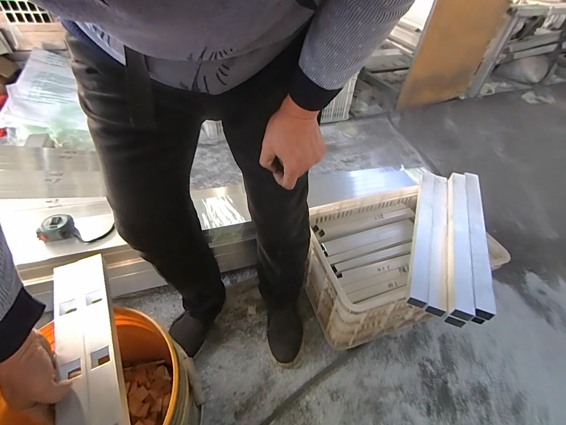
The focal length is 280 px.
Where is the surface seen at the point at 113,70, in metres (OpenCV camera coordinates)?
(-0.231, -0.193, 0.384)

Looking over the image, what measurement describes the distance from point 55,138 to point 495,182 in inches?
86.80

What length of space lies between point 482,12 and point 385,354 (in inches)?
69.87

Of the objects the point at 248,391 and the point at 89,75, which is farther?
the point at 248,391

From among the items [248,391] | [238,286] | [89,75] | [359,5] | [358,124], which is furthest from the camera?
[358,124]

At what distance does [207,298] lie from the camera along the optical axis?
0.744 meters

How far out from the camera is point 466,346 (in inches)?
33.47

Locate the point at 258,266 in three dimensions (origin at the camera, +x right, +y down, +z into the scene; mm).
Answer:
(-71, 154, 803)

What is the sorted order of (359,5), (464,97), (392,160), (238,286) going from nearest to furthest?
(359,5), (238,286), (392,160), (464,97)

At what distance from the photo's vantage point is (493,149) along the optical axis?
152.5 cm

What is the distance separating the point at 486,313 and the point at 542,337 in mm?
524

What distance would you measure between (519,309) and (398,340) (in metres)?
0.451

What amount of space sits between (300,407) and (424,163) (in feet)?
4.118

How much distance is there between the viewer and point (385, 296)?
671 millimetres

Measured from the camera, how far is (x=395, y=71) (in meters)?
2.227

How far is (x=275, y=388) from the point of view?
2.489 ft

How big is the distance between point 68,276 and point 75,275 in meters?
0.012

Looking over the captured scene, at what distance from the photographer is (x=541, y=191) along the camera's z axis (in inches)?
53.10

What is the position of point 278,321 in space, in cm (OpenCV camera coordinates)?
(-1.4, 32.2, 83.2)

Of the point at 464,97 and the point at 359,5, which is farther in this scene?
the point at 464,97

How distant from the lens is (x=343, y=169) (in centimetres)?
141.9

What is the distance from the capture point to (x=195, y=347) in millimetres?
811
